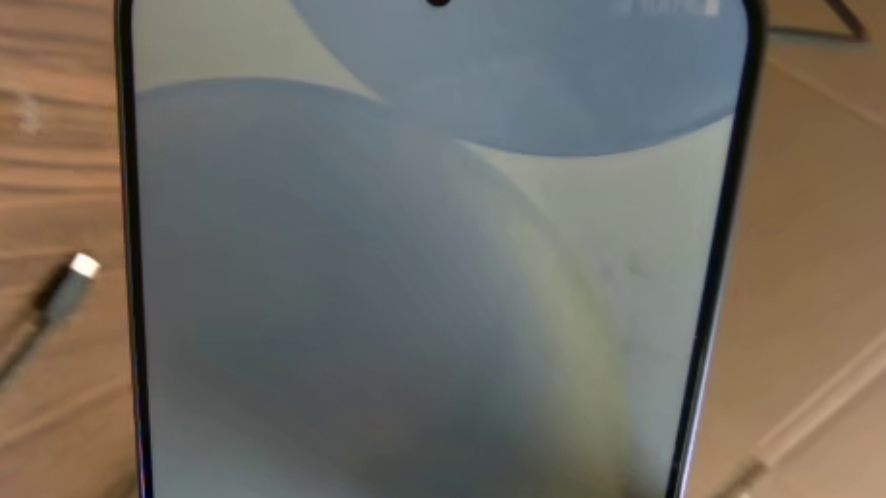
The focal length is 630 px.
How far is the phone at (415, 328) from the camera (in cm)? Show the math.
True size ≈ 7.3 cm
Edge pixels: (134, 328), (711, 328)
Apparent size = 711 − 134 = 577 px
Distance from the camera = focal length × true size / apparent size = 630 × 7.3 / 577 = 8.0 cm
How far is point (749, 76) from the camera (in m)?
0.07
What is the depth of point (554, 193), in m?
0.07
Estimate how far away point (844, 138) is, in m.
0.68
